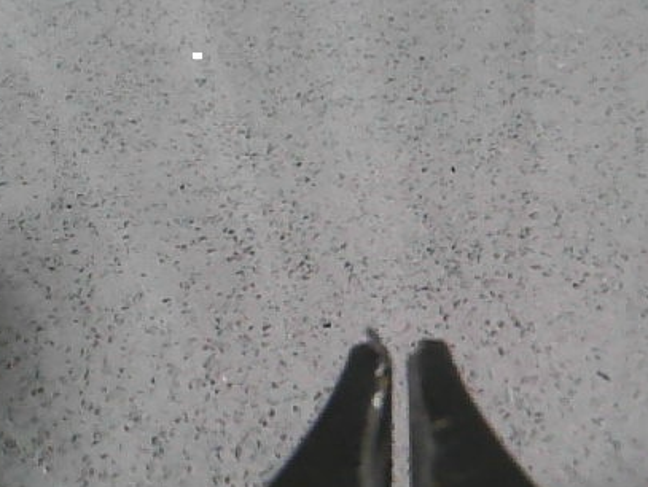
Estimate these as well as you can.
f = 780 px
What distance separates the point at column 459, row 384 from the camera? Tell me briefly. 9.8 cm from the camera.
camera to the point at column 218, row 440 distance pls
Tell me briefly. 24.5 cm from the camera.
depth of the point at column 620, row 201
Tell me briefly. About 28.4 cm from the camera.
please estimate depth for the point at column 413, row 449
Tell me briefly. Its depth is about 8.4 cm.
